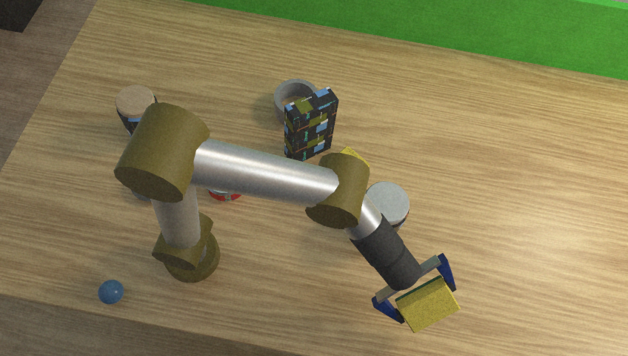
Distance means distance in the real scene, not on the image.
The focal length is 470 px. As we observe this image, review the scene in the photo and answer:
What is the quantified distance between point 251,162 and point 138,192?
131mm

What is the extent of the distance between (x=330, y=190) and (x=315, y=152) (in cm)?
36.2

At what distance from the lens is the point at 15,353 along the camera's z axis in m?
1.482

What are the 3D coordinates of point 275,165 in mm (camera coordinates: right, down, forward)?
(-48, -15, 575)

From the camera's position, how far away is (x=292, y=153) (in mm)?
929

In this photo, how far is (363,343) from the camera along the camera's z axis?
0.823 m

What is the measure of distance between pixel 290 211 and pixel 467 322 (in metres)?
0.390

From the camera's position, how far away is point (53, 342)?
150.4 cm

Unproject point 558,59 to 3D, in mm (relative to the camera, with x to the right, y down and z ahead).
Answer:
(588, -285, 1127)

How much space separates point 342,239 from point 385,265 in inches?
8.97

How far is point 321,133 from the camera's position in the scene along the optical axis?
3.033 ft

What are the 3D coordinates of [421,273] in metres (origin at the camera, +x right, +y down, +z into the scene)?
(0.167, 0.147, 0.723)

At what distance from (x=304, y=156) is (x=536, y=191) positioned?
0.494m

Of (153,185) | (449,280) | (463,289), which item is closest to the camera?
(153,185)

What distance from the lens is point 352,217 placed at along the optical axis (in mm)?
634

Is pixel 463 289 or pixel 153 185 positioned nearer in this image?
pixel 153 185

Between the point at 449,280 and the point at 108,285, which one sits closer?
the point at 449,280

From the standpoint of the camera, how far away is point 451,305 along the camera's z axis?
0.745m

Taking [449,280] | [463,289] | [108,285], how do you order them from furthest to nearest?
[463,289] > [108,285] > [449,280]

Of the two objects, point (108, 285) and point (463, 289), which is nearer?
point (108, 285)

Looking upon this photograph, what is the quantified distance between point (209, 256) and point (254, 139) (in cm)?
28.2

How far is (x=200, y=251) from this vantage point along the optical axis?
30.39 inches

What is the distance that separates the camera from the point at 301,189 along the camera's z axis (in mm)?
598
